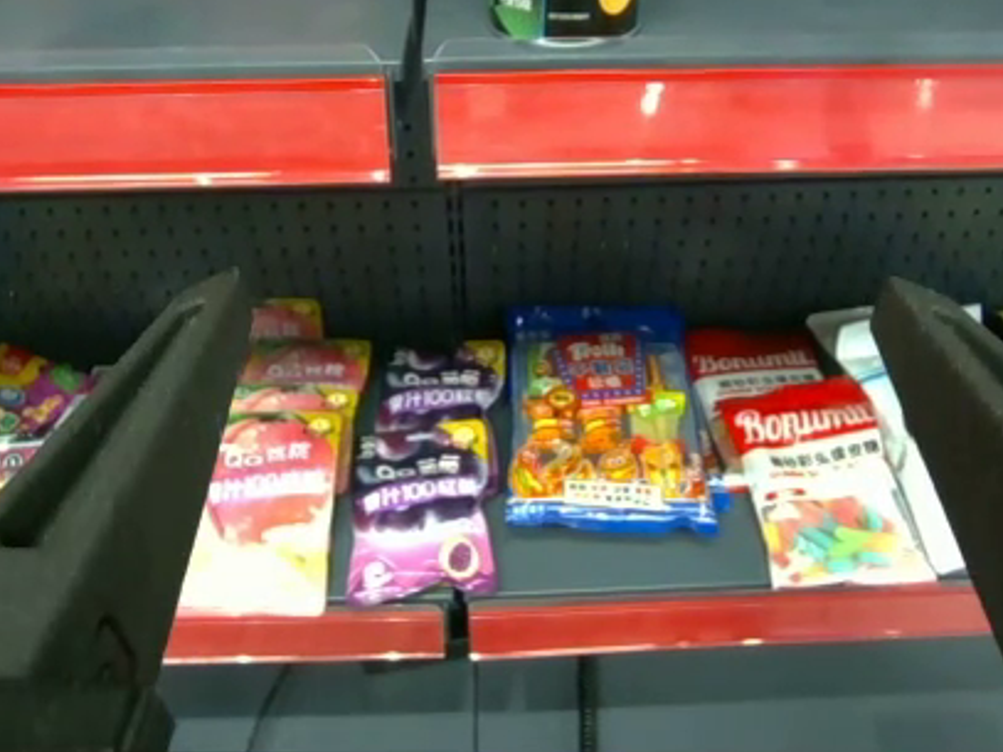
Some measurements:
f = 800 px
will need to grip the snack packets near <597, 417>, how wide is it
Report lengths in meters.
The breadth of the snack packets near <597, 417> is about 0.152 m.
From this vantage point, how far off is the snack packets near <597, 417> (meters)?
The range from the camera to the snack packets near <597, 417> is 0.662 m.
